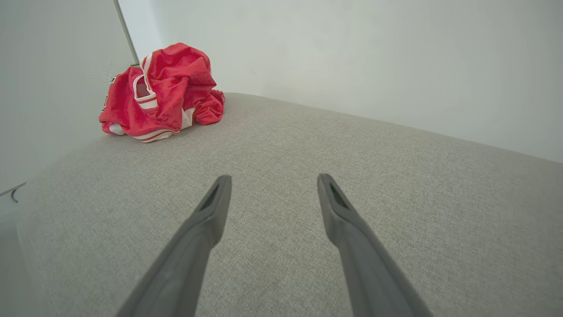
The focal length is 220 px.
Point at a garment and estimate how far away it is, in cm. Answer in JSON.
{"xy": [161, 97], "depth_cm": 32.5}
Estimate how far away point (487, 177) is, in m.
0.22
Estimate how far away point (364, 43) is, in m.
0.48
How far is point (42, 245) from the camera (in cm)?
22.3
